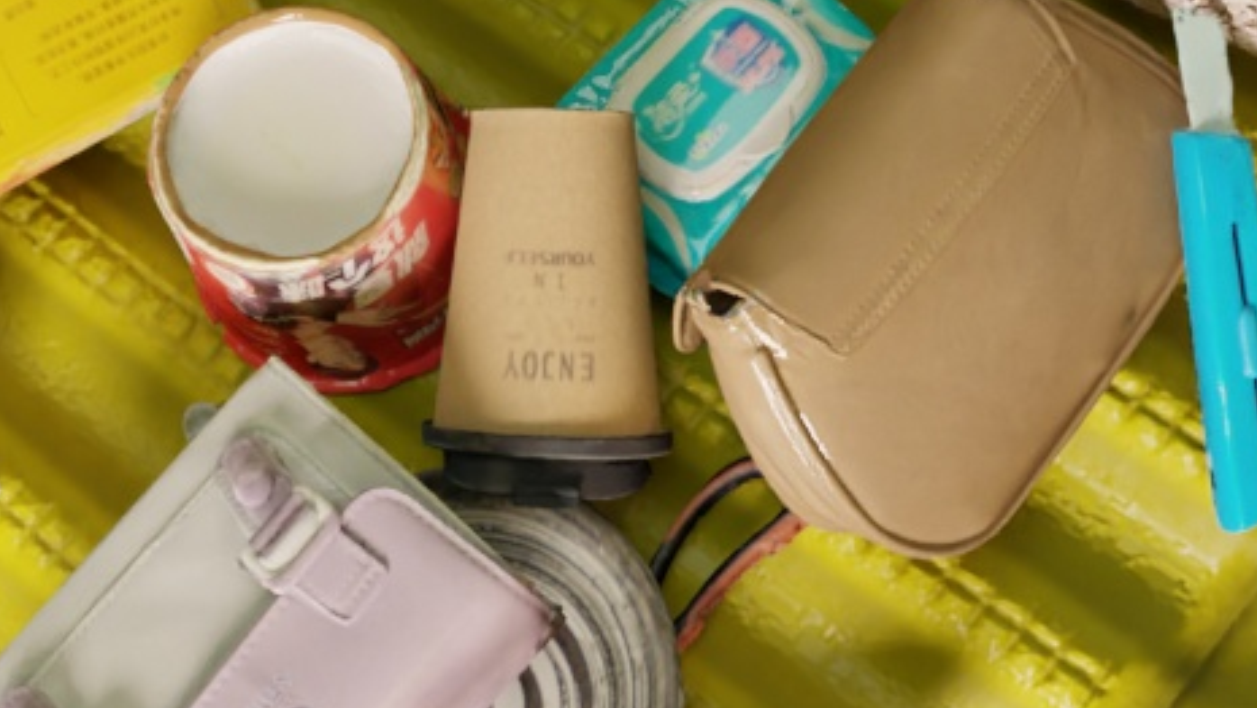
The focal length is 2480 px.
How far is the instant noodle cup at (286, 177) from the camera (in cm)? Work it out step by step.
Edge pixels: (327, 9), (327, 396)
Actual size across the line of sight ~ 15.0 cm
Size in the image = 396 - 9 = 387 px
Depth = focal length * actual size / size in the image = 2480 * 15.0 / 387 = 96.1 cm
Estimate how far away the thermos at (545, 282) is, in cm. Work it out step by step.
Edge pixels: (548, 109), (545, 502)
Actual size across the line of sight ~ 14.5 cm
Size in the image = sqrt((548 - 545)**2 + (502 - 109)**2) = 393 px
Depth = focal length * actual size / size in the image = 2480 * 14.5 / 393 = 91.5 cm
